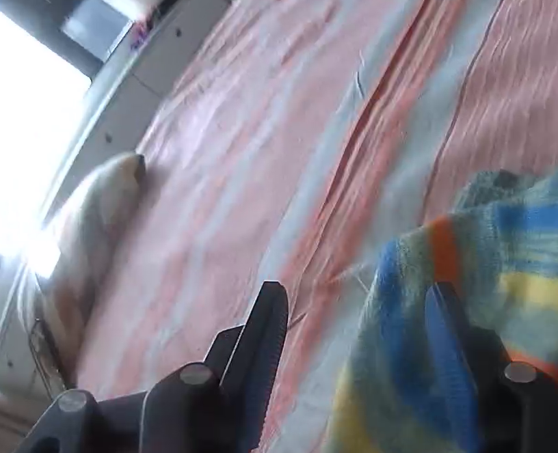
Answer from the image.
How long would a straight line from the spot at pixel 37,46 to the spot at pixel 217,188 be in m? The real-world distance between the spot at pixel 37,46 and the spot at pixel 217,188 is approximately 2.68m.
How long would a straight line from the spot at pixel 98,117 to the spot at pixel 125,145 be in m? The real-world distance between the spot at pixel 98,117 and the spot at pixel 125,145 is approximately 0.19m.
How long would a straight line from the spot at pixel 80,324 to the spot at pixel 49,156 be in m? The real-world distance between the spot at pixel 80,324 and the spot at pixel 49,156 is approximately 2.38m.
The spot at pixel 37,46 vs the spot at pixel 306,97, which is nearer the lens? Between the spot at pixel 37,46 and the spot at pixel 306,97, the one that comes first in depth is the spot at pixel 306,97.
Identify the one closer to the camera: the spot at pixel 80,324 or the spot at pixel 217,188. Of the spot at pixel 80,324 and the spot at pixel 217,188, the shallower in depth is the spot at pixel 217,188.
